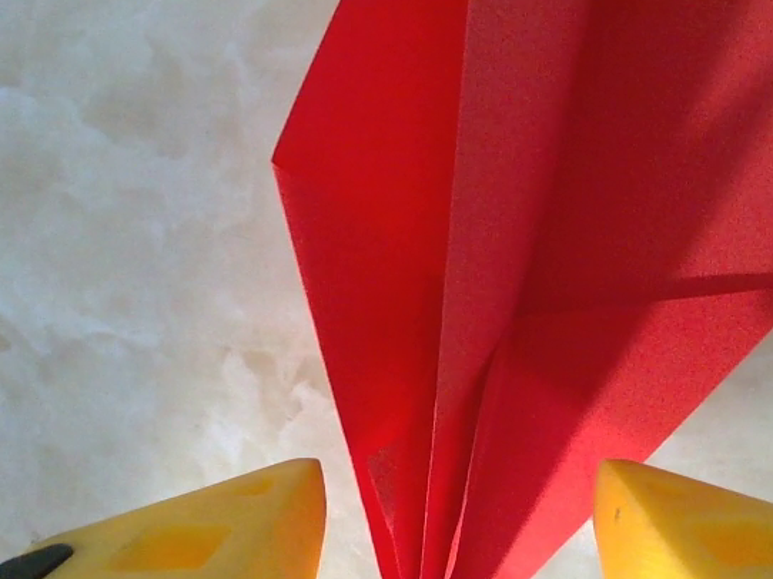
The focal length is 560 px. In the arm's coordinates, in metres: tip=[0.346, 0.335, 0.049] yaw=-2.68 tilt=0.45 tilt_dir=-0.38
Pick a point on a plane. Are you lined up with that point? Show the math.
Plane: pixel (572, 214)
Going straight down, the gripper lands at: (501, 423)
Offset right in the picture ≈ 0.014 m
Offset up in the picture ≈ 0.044 m
Picture right, in the arm's axes = (cos(yaw), sin(yaw)) = (cos(-2.68), sin(-2.68)) = (-0.895, -0.445)
Picture up, in the arm's axes = (-sin(yaw), cos(yaw)) = (0.445, -0.895)
Move = offset right * picture right + offset up * picture up = 0.014 * (-0.895, -0.445) + 0.044 * (0.445, -0.895) = (0.007, -0.046) m
New position = tip + move = (0.346, 0.335) + (0.007, -0.046) = (0.353, 0.289) m
Distance to move = sqrt(0.007^2 + (-0.046)^2) = 0.047 m
Lined up (within 0.02 m)? 0.047 >= 0.02, so no
